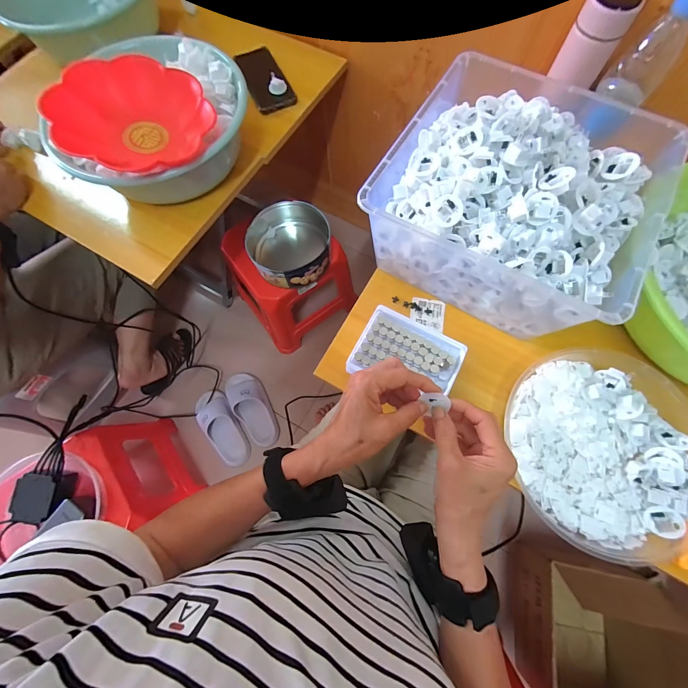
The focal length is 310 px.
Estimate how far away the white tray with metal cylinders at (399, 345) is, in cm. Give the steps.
Opposite edges: (359, 337), (454, 381)
True size ≈ 13.9 cm
Size in pixels = √((454 − 359)² + (381 − 337)²) = 105 px
Distance from the camera = focal length × true size ÷ size in pixels = 310 × 13.9 ÷ 105 = 41.0 cm
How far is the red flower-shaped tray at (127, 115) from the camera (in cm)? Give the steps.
Opposite edges: (39, 113), (216, 113)
True size ≈ 25.8 cm
Size in pixels = 216 − 39 = 177 px
Distance from the camera = focal length × true size ÷ size in pixels = 310 × 25.8 ÷ 177 = 45.2 cm
